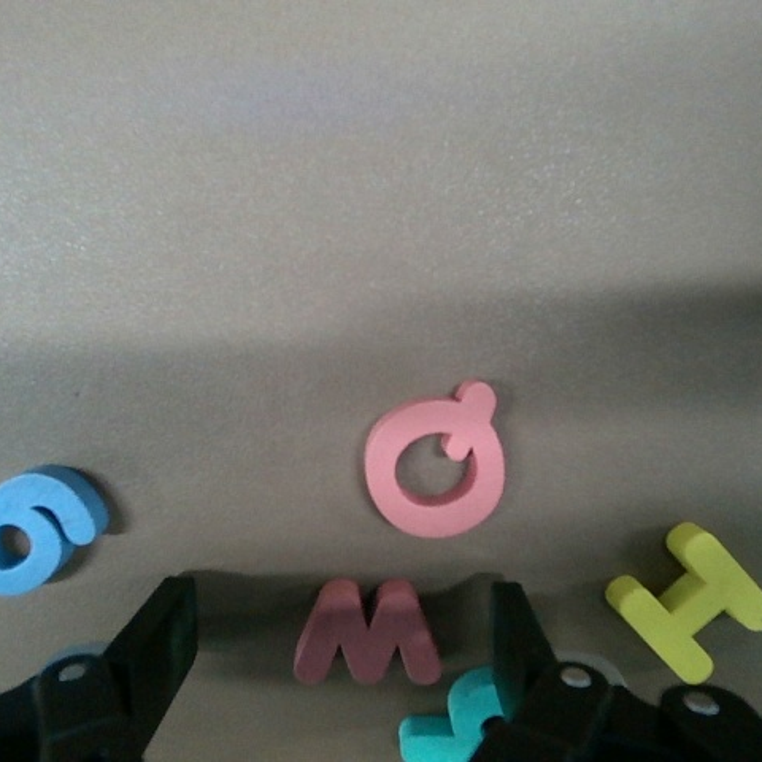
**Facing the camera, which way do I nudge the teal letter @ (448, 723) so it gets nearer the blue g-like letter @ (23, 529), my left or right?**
right

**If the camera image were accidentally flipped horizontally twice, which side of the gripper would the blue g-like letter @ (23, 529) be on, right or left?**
left

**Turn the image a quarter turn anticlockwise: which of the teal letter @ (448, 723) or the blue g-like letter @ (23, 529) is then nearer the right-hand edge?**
the teal letter

